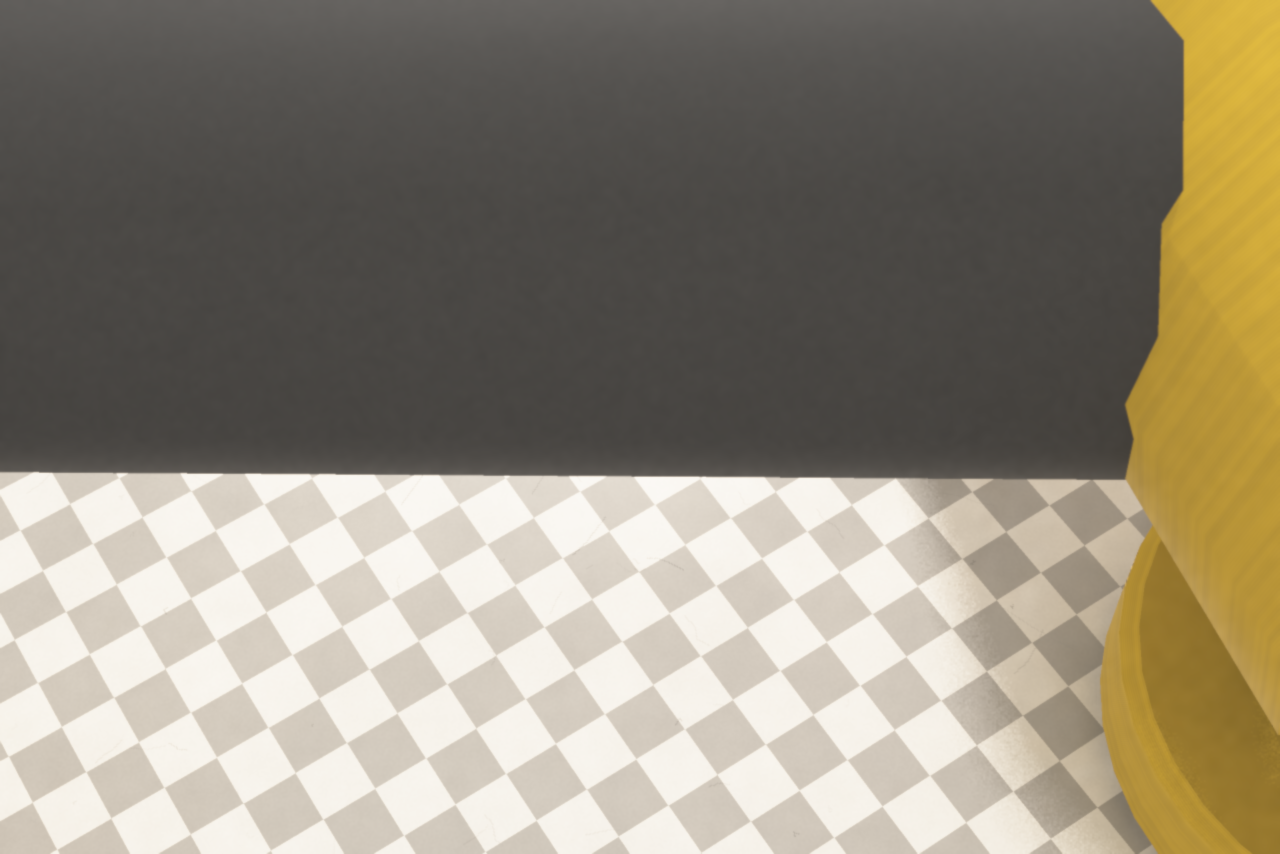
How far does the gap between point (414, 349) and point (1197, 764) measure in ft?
0.877

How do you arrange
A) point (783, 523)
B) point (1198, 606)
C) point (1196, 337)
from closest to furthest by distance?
point (1196, 337)
point (1198, 606)
point (783, 523)

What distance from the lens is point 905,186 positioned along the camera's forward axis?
0.839 feet

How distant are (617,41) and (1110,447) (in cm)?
8.4

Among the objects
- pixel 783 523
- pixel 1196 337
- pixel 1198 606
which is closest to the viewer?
pixel 1196 337

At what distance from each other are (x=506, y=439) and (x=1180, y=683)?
25.1cm

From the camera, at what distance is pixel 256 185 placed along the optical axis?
0.271 metres

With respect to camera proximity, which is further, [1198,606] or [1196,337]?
[1198,606]

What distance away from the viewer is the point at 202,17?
0.279 m

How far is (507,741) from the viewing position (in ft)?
1.694

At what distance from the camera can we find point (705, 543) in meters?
0.544

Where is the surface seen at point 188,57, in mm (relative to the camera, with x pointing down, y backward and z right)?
(-49, -275, -60)

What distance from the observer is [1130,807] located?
49.9 centimetres

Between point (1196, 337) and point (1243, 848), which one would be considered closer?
point (1196, 337)

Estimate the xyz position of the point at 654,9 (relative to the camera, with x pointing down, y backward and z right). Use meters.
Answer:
(-0.054, -0.267, 0.002)

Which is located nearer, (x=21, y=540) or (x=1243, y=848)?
(x=1243, y=848)

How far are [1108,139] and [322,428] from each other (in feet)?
0.371

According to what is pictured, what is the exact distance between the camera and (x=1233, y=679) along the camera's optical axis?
483 mm

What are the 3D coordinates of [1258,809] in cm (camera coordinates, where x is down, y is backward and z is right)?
(8.6, -46.6, 13.9)

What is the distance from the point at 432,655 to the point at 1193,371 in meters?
0.309

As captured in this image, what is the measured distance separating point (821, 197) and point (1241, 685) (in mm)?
269

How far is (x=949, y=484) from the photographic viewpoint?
1.812 ft

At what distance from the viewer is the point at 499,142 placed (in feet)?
0.871
